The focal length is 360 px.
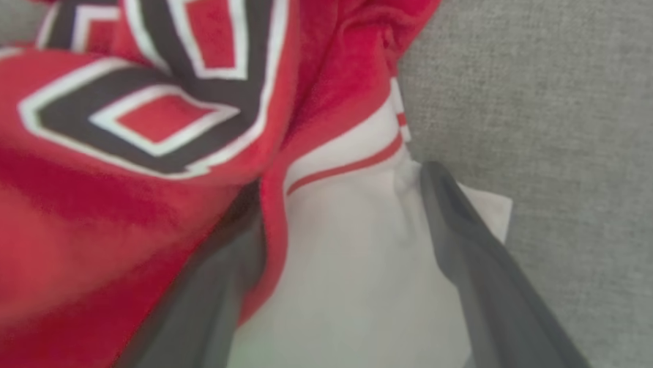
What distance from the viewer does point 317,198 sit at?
0.097 meters

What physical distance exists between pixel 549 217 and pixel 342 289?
0.059m

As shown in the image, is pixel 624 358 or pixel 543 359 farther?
pixel 624 358

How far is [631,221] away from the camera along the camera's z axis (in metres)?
0.089

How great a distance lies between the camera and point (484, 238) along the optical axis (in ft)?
0.241

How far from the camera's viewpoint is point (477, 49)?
0.087m

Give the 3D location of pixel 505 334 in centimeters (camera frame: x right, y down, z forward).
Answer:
(3.0, 2.6, 6.0)

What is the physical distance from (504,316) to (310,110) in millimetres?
58

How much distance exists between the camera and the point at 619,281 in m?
0.093

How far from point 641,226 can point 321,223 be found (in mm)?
87

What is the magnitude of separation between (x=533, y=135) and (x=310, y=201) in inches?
2.43

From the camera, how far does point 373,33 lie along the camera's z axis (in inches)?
3.20

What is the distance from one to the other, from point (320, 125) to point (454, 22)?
0.145 ft

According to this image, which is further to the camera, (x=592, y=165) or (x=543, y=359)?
(x=592, y=165)

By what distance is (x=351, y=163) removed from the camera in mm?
92

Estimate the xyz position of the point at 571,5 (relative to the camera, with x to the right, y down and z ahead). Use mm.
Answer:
(62, -45, 81)

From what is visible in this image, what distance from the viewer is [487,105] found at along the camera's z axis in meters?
0.089

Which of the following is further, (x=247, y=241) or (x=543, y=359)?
(x=247, y=241)

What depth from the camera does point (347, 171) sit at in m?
0.094

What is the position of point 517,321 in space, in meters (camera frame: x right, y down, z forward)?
(0.032, 0.023, 0.060)

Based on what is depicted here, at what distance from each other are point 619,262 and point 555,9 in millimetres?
71
